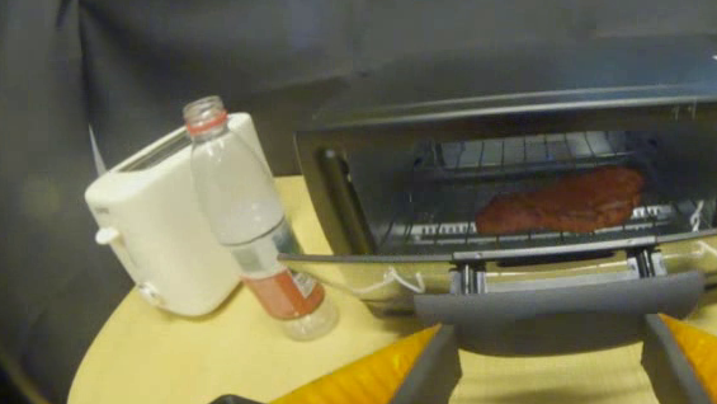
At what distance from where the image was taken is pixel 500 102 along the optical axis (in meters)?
0.212

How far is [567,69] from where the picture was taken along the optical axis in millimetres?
249

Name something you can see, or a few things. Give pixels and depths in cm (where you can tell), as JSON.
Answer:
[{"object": "black electric oven", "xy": [561, 103], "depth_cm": 19.0}, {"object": "white toaster", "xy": [163, 231]}, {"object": "clear water bottle", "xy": [249, 224]}]

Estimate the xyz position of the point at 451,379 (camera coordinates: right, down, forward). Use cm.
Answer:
(2.8, 7.7, 14.0)

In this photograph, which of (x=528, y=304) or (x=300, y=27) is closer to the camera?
(x=528, y=304)

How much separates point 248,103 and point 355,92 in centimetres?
39.9

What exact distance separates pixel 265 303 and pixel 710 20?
2.270 ft

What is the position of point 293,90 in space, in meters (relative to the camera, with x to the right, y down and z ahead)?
(-0.113, -0.190, 0.626)

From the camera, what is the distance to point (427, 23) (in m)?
0.514

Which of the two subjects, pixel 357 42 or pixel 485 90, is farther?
pixel 357 42

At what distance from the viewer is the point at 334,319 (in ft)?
1.256

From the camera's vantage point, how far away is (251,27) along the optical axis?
23.21 inches

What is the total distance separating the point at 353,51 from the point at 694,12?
51.6cm

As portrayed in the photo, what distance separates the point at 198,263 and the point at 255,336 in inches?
4.09

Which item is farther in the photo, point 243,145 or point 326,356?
point 326,356

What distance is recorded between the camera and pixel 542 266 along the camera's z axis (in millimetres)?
139

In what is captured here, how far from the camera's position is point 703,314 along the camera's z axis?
0.749 feet

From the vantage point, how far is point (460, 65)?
32.6 centimetres
